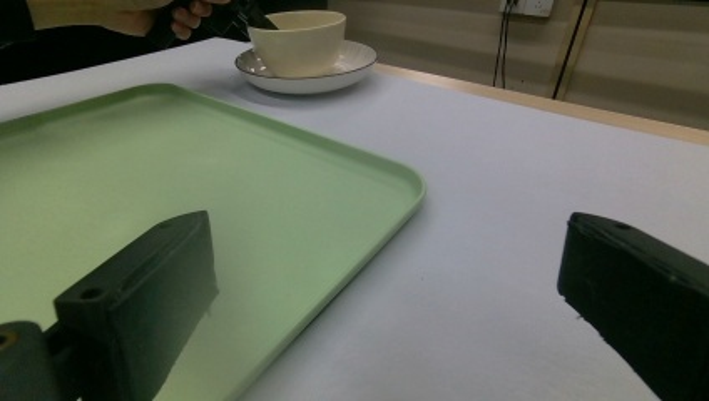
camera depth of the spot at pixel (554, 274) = 20.3 cm
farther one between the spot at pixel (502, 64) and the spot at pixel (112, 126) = the spot at pixel (502, 64)
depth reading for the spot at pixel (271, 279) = 19.9 cm
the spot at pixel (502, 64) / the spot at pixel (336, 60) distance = 112.2 cm
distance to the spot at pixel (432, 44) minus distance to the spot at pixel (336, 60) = 102.3 cm
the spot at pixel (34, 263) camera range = 21.1 cm
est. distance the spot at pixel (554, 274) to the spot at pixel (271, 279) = 15.8 cm
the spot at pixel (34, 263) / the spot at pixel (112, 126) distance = 19.0 cm
